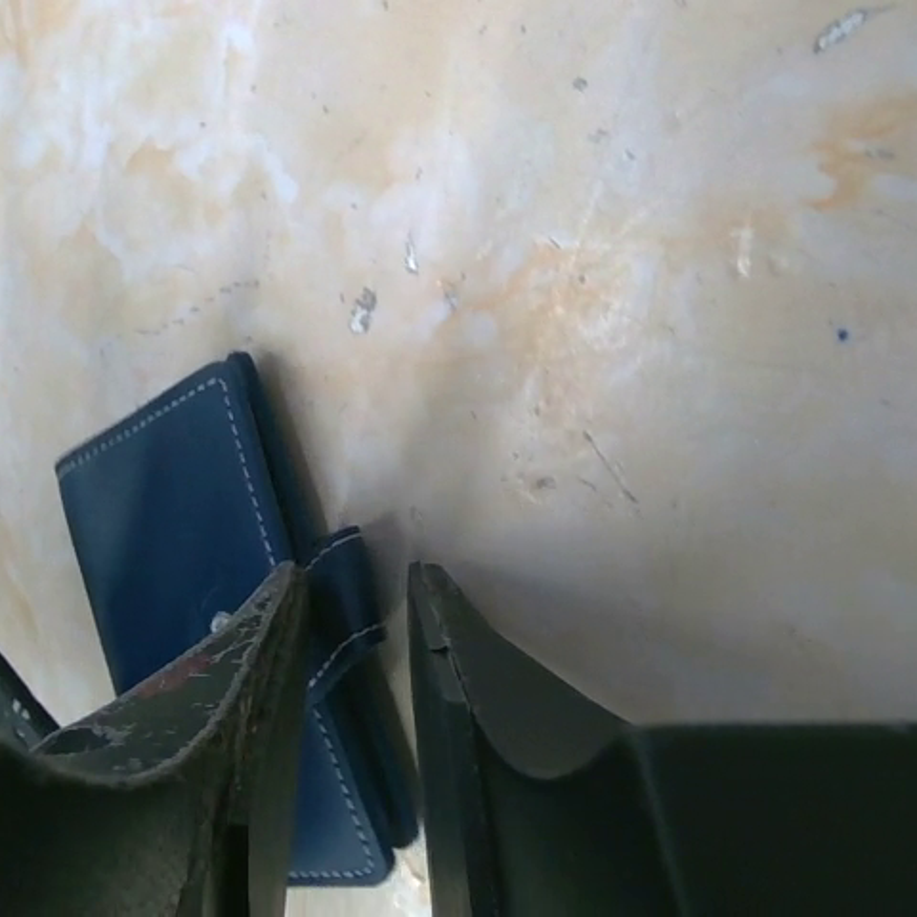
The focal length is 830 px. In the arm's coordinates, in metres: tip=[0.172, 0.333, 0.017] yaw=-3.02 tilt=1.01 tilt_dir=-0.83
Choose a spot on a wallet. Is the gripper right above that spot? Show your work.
Wallet: pixel (180, 495)
Going straight down, the gripper lands at: (376, 574)
Error right in the picture ≈ -0.047 m
Error up in the picture ≈ 0.011 m
Picture right, in the arm's axes = (cos(yaw), sin(yaw)) = (cos(-3.02), sin(-3.02)) = (-0.993, -0.121)
Picture up, in the arm's axes = (-sin(yaw), cos(yaw)) = (0.121, -0.993)
Move = error right × picture right + error up × picture up = -0.047 × (-0.993, -0.121) + 0.011 × (0.121, -0.993) = (0.048, -0.005) m
New position = tip + move = (0.172, 0.333) + (0.048, -0.005) = (0.220, 0.328) m
Distance to move = √(0.048² + (-0.005)²) = 0.048 m
Lined up (within 0.02 m)? 0.048 ≥ 0.02, so no
